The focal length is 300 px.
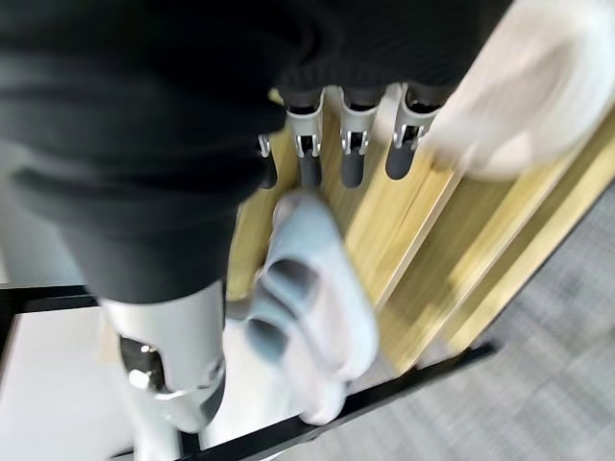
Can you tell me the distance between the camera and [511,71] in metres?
0.167

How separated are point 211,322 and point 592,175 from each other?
585mm

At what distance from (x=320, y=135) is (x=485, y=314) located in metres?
0.556

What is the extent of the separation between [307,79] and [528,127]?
155 millimetres

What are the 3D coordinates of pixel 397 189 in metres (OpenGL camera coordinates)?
(0.091, 0.050, -0.268)

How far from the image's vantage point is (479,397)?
24.44 inches

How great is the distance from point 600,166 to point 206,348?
58.9cm

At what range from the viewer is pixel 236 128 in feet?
0.176

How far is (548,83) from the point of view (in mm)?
151

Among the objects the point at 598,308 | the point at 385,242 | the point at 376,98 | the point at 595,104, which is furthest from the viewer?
the point at 598,308

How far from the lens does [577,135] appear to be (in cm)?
16.1

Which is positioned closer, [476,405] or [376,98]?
[376,98]

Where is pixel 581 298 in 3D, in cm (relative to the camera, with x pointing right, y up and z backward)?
(47.6, -8.7, -49.6)

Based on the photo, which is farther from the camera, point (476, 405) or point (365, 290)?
point (476, 405)

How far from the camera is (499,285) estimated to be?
20.77 inches

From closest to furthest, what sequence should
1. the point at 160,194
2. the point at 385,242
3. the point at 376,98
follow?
the point at 160,194 < the point at 376,98 < the point at 385,242

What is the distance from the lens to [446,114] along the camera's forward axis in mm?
201

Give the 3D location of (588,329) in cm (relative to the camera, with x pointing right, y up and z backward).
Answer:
(48.0, -13.8, -48.7)

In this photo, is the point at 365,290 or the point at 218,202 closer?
the point at 218,202

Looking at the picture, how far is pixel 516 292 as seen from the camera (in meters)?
0.568

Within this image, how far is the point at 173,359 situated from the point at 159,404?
14 mm

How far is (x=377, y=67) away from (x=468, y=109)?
0.517 feet

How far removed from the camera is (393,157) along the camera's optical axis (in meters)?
0.155
